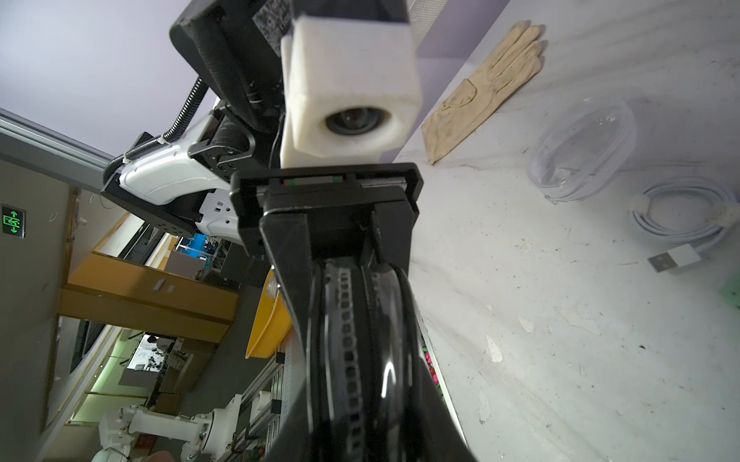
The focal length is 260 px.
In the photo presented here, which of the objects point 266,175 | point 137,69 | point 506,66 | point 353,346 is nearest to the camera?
point 353,346

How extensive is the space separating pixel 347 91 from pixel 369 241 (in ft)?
0.291

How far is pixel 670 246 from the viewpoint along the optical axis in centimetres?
21.6

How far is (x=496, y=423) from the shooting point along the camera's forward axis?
271mm

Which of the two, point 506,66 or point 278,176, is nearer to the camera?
point 278,176

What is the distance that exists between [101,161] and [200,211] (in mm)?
439

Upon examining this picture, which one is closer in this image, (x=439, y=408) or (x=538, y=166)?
(x=439, y=408)

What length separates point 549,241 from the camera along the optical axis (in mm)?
295

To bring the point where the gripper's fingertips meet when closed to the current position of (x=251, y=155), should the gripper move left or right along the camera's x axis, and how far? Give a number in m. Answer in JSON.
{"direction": "left", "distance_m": 0.093}

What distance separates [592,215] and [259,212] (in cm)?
32.1

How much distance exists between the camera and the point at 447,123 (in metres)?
0.527

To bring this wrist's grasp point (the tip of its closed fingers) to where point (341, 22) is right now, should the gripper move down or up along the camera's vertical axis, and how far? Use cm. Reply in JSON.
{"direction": "up", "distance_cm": 9.5}

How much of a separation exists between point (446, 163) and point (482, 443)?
15.57 inches

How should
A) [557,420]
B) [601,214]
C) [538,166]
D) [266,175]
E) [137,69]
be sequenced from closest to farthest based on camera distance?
[266,175]
[557,420]
[601,214]
[538,166]
[137,69]

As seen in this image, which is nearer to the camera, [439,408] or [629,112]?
[439,408]

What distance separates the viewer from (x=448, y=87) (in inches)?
23.12

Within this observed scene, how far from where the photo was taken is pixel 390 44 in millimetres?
64

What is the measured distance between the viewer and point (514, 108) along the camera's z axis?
40.7 cm

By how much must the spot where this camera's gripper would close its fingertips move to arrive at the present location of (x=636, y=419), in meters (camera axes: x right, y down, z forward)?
(0.206, 0.087, 0.102)

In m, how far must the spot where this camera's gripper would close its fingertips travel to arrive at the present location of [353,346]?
0.034

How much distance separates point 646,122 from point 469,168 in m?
0.209

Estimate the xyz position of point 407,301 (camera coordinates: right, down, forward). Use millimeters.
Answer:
(13, 21, 77)

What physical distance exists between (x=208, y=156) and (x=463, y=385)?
1.193 feet

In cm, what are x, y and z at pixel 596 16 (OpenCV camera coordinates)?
(31.3, -26.3, 34.8)

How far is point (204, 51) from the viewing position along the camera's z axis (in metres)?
0.141

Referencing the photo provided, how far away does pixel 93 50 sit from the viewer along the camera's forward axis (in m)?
0.502

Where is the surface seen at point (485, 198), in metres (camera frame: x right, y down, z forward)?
(0.181, -0.039, 0.391)
